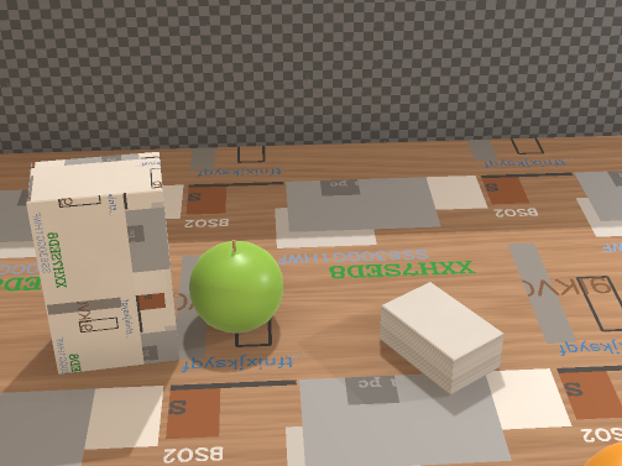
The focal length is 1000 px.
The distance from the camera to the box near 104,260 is 71.5 centimetres.
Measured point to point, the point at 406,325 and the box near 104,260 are 23.0 centimetres apart.
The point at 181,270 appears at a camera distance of 87.9 centimetres.
